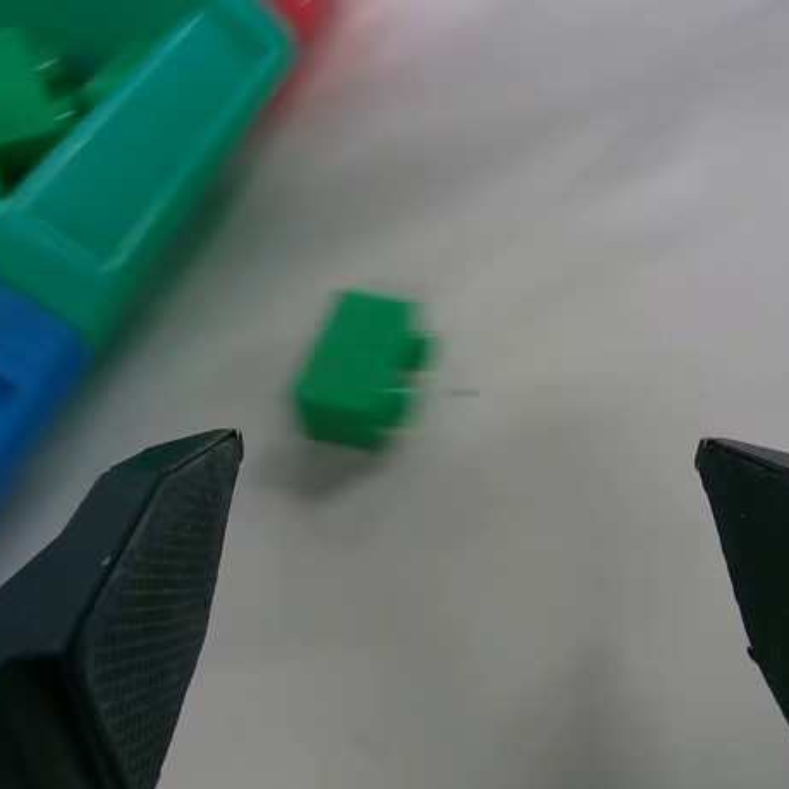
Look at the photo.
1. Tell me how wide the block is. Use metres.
~0.025 m
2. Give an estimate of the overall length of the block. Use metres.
~0.036 m
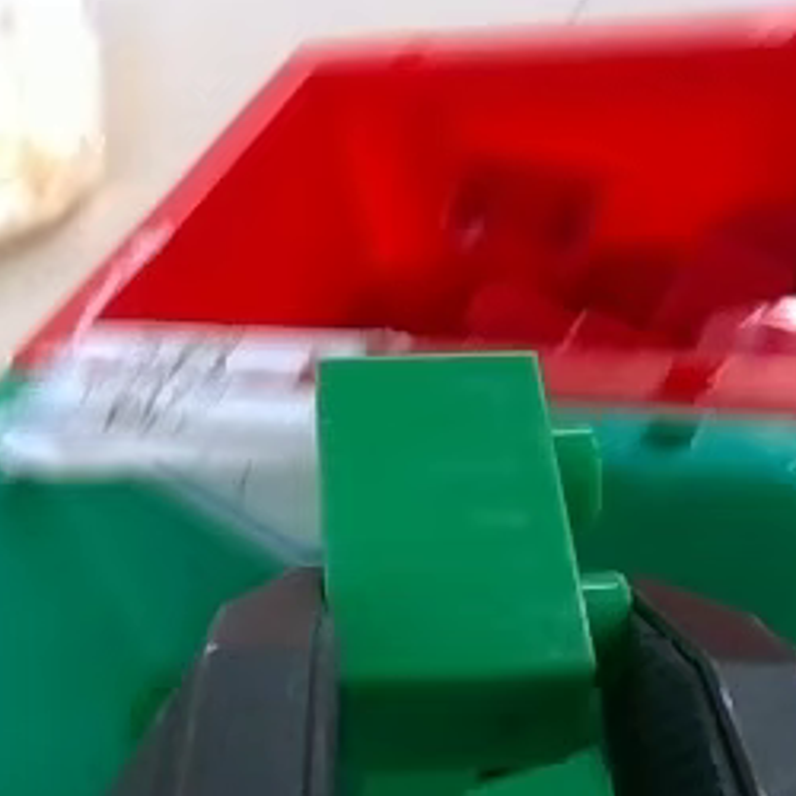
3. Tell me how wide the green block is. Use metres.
~0.018 m
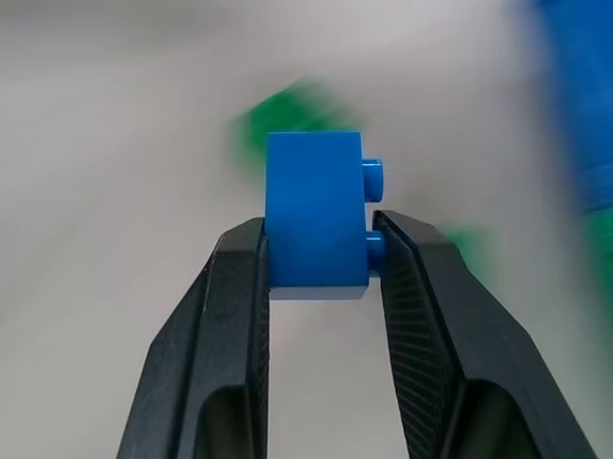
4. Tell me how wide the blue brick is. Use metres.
~0.019 m
